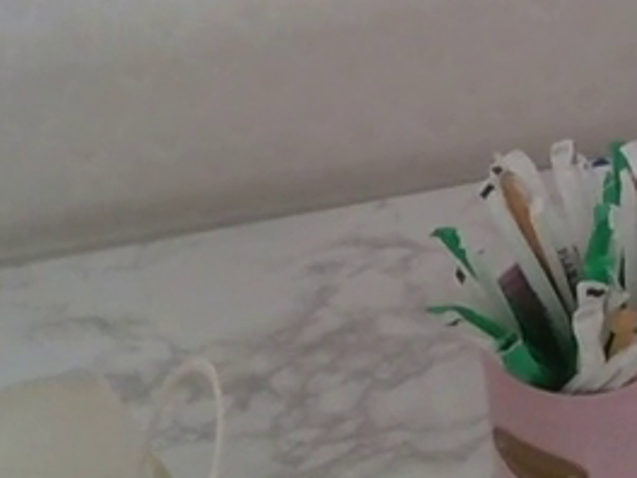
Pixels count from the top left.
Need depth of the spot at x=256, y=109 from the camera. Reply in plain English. The spot at x=256, y=109 sits about 30.2in away.
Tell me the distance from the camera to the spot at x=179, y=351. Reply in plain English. Close to 28.8in.
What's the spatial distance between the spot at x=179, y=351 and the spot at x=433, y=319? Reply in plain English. ~7.5in
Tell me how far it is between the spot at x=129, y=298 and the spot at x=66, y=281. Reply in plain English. 2.5in or so.
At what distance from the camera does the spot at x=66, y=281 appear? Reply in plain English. 31.9in from the camera.
